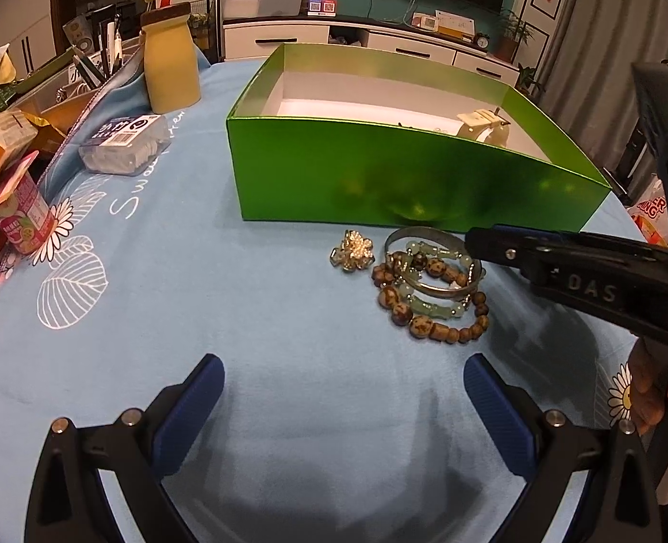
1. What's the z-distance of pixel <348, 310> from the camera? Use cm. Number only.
15.5
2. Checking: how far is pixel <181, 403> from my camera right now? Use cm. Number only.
7.7
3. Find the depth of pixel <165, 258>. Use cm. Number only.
16.2
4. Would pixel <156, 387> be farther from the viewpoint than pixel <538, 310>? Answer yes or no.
no
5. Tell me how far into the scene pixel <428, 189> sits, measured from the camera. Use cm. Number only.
16.4
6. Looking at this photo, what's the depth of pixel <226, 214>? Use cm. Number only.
18.6
